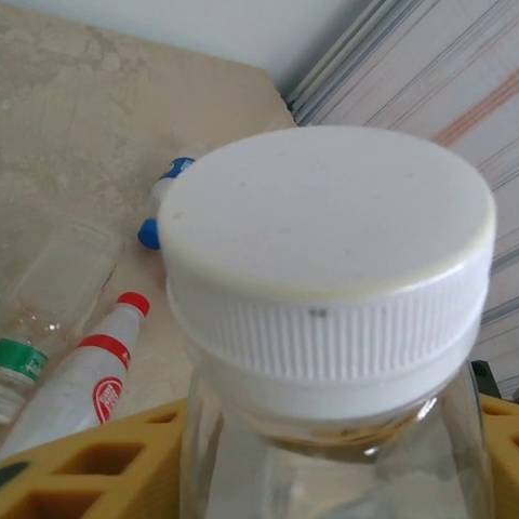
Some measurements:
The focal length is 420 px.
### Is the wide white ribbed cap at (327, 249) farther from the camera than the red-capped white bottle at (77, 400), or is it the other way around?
The red-capped white bottle.

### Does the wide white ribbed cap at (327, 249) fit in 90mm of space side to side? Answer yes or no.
Yes.

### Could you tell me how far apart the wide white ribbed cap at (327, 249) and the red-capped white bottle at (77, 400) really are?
32.2cm.

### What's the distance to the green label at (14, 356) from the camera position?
29.7cm.

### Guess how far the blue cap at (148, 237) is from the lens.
44.1cm.

